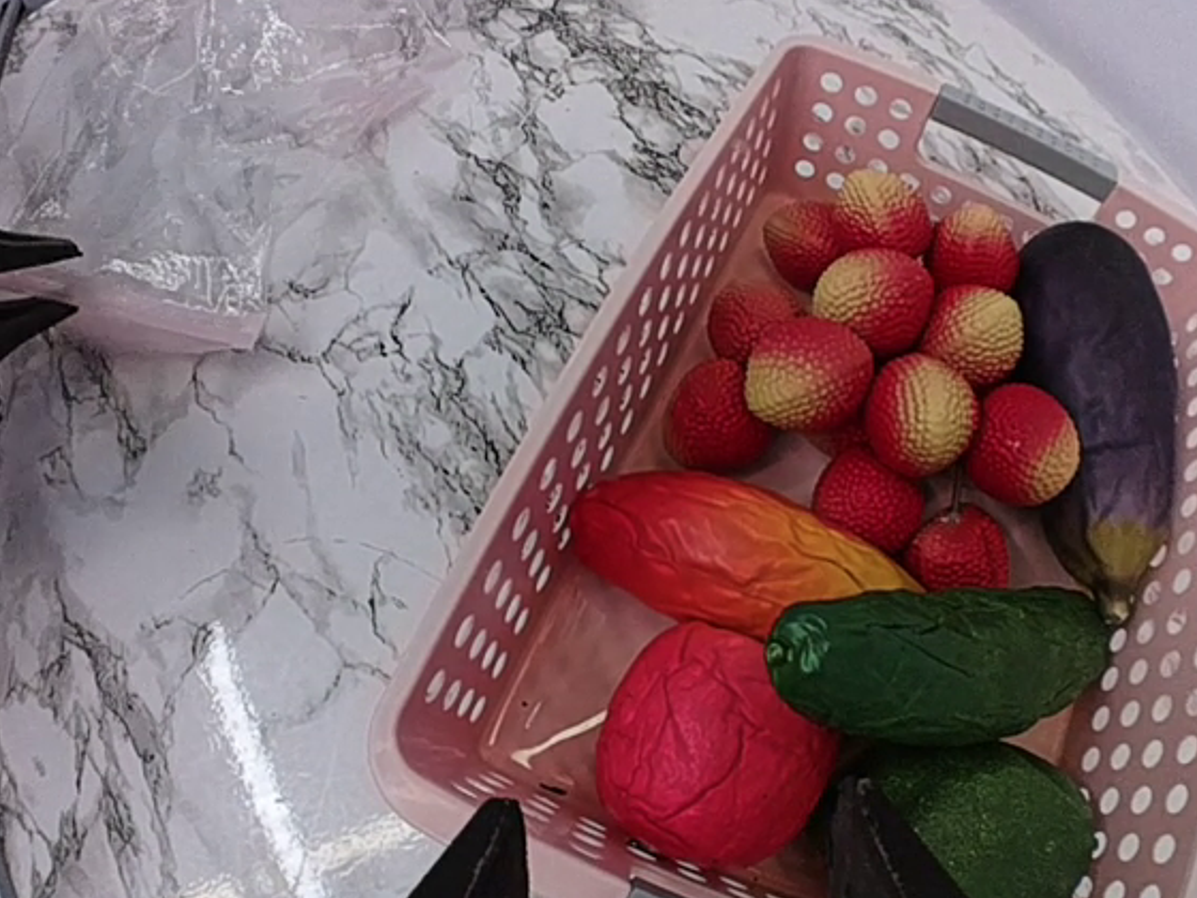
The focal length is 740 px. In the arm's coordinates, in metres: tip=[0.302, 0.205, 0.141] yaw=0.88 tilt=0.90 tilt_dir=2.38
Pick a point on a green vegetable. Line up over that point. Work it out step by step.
Green vegetable: pixel (969, 666)
Spot straight below the gripper: (638, 812)
Gap right in the image ≈ 0.072 m
Gap up in the image ≈ 0.030 m
Image right, in the arm's axes = (cos(yaw), sin(yaw)) = (cos(0.88), sin(0.88)) = (0.637, 0.771)
Image up, in the arm's axes = (-sin(yaw), cos(yaw)) = (-0.771, 0.637)
Move = gap right × image right + gap up × image up = 0.072 × (0.637, 0.771) + 0.030 × (-0.771, 0.637) = (0.023, 0.075) m
Target = tip + move = (0.302, 0.205) + (0.023, 0.075) = (0.325, 0.280) m
Length of the move = √(0.023² + 0.075²) = 0.078 m
Lined up already (within 0.02 m)? 0.078 ≥ 0.02, so no
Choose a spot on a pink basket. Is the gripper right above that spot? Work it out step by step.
Pink basket: pixel (503, 708)
Spot straight below the gripper: (638, 812)
Gap right in the image ≈ -0.040 m
Gap up in the image ≈ 0.031 m
Image right, in the arm's axes = (cos(yaw), sin(yaw)) = (cos(0.88), sin(0.88)) = (0.637, 0.771)
Image up, in the arm's axes = (-sin(yaw), cos(yaw)) = (-0.771, 0.637)
Move = gap right × image right + gap up × image up = -0.040 × (0.637, 0.771) + 0.031 × (-0.771, 0.637) = (-0.049, -0.011) m
Target = tip + move = (0.302, 0.205) + (-0.049, -0.011) = (0.253, 0.194) m
Length of the move = √((-0.049)² + (-0.011)²) = 0.050 m
Lined up (within 0.02 m)? 0.050 ≥ 0.02, so no
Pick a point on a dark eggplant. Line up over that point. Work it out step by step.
Dark eggplant: pixel (1097, 334)
Spot straight below the gripper: (638, 812)
Gap right in the image ≈ 0.156 m
Gap up in the image ≈ 0.139 m
Image right, in the arm's axes = (cos(yaw), sin(yaw)) = (cos(0.88), sin(0.88)) = (0.637, 0.771)
Image up, in the arm's axes = (-sin(yaw), cos(yaw)) = (-0.771, 0.637)
Move = gap right × image right + gap up × image up = 0.156 × (0.637, 0.771) + 0.139 × (-0.771, 0.637) = (-0.008, 0.209) m
Target = tip + move = (0.302, 0.205) + (-0.008, 0.209) = (0.294, 0.414) m
Length of the move = √((-0.008)² + 0.209²) = 0.209 m
Lined up already (within 0.02 m)? 0.209 ≥ 0.02, so no
